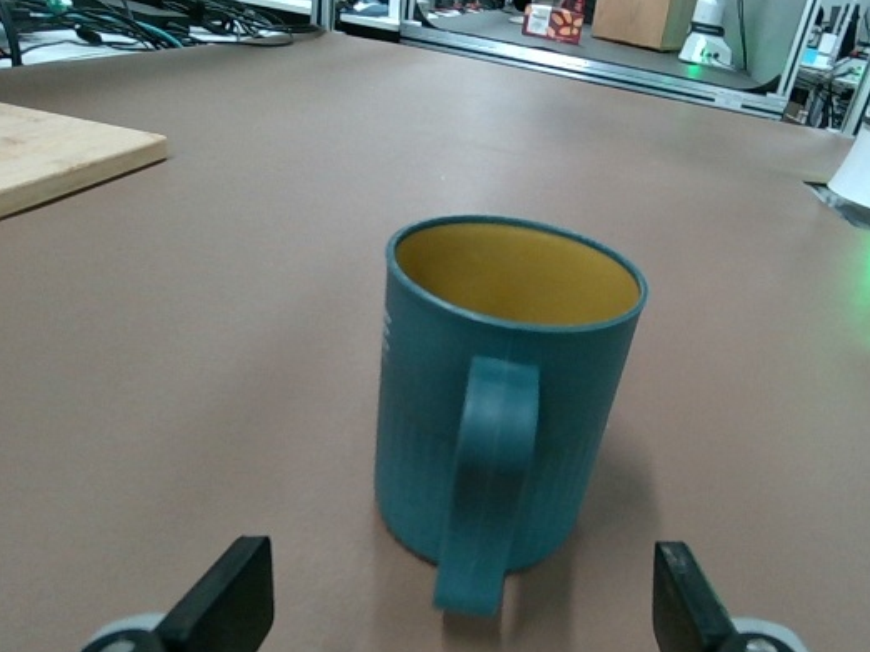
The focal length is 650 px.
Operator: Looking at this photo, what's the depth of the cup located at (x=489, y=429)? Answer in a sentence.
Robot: In camera coordinates, the cup located at (x=489, y=429) has a depth of 15.3 cm.
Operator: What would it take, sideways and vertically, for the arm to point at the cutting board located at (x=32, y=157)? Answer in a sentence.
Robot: To face the cutting board located at (x=32, y=157) head-on, the hand should translate 30.6 cm to the left and 13.8 cm up.
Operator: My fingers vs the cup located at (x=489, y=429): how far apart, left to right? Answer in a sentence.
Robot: The left/right displacement of the cup located at (x=489, y=429) relative to the tool tip is 0.6 cm to the right.
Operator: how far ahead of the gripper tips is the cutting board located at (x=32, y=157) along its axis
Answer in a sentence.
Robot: The gripper's remaining advance to be level with the cutting board located at (x=32, y=157) is 27.5 cm.
